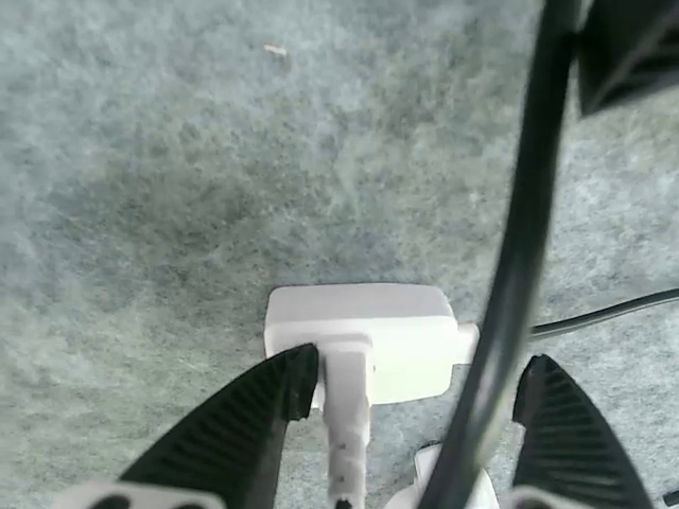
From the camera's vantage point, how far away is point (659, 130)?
0.343 feet

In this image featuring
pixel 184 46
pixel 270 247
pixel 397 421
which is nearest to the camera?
pixel 184 46

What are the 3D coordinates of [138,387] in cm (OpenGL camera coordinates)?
(-5.7, -3.6, -13.1)

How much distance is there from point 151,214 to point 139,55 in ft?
0.105

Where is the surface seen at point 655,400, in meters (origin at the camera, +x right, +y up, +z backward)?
(0.096, -0.046, -0.151)

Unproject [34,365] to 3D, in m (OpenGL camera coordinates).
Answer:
(-0.081, -0.028, -0.123)

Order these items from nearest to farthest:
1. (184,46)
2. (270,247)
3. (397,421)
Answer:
(184,46) < (270,247) < (397,421)

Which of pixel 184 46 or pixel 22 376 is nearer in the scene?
pixel 184 46

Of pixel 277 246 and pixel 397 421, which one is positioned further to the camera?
pixel 397 421

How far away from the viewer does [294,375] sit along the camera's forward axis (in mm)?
107

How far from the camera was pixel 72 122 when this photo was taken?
93 millimetres

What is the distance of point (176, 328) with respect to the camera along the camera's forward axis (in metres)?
0.120

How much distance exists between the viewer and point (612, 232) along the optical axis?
0.117 metres

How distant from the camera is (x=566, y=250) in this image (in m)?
0.121

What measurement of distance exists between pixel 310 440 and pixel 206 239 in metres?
0.079

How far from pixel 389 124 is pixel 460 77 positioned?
0.052 ft

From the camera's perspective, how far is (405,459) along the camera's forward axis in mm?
162

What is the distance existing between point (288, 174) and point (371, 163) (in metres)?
0.018

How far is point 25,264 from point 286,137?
0.066 m

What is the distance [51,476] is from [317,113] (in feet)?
0.469

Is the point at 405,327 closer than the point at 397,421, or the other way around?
the point at 405,327

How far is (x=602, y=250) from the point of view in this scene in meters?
0.120

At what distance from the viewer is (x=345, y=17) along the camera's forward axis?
0.086 m
